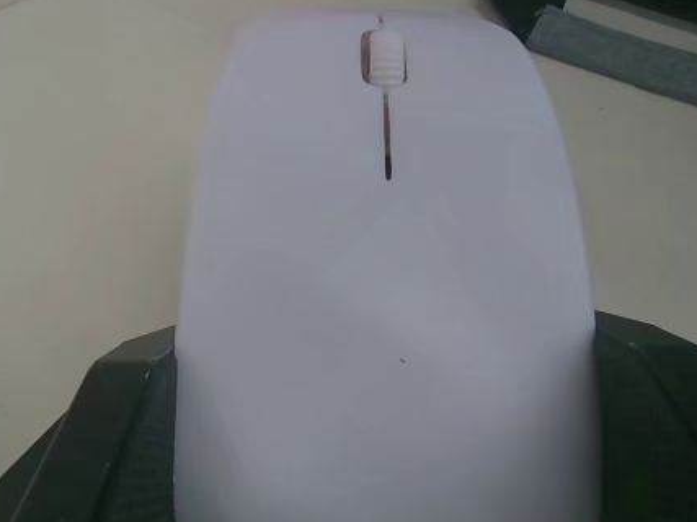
(1) Estimate the distance between the camera and the spot at pixel x=327, y=178. Use a full sentence.
Solution: The camera's distance to the spot at pixel x=327, y=178 comes out to 9.4 centimeters.
(2) What depth would a depth sensor at the camera report for the spot at pixel x=570, y=261? Use a full sentence.
Solution: Relative to the camera, the spot at pixel x=570, y=261 sits at a depth of 8.8 centimeters.
(3) Along the viewing direction, how far away is the spot at pixel x=498, y=380? Use a full sentence.
Solution: The spot at pixel x=498, y=380 sits 8.0 centimeters from the camera.
(4) Let me check the distance from the spot at pixel x=232, y=221 to the spot at pixel x=446, y=333. Use a full sentence.
Solution: Taking depth into account, the spot at pixel x=232, y=221 and the spot at pixel x=446, y=333 are 3.4 centimeters apart.
(5) Range to the spot at pixel x=560, y=247? Use a full sentence.
Solution: In this image, the depth of the spot at pixel x=560, y=247 is roughly 8.9 centimeters.
